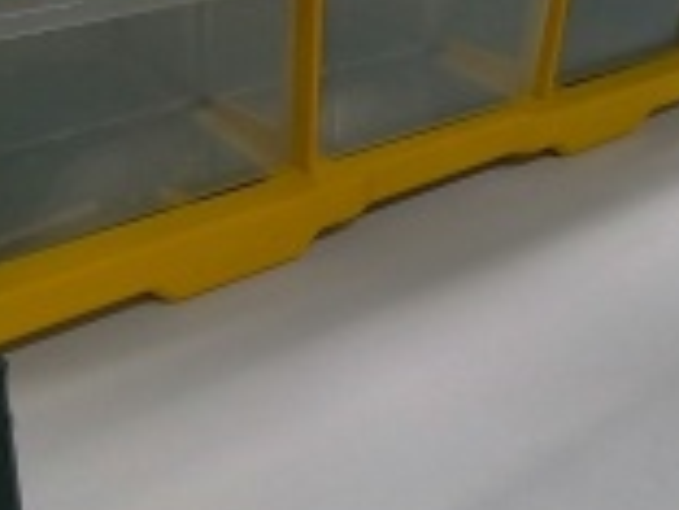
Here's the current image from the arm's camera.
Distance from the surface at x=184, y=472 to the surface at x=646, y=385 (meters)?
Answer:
0.135 m.
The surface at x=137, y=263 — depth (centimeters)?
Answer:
28.0 cm.
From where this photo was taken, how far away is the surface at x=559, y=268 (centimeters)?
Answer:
32.8 cm.
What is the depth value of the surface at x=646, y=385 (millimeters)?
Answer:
274 mm.
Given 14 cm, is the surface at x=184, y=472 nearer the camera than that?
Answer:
No.
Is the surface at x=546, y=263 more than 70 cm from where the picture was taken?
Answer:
No.
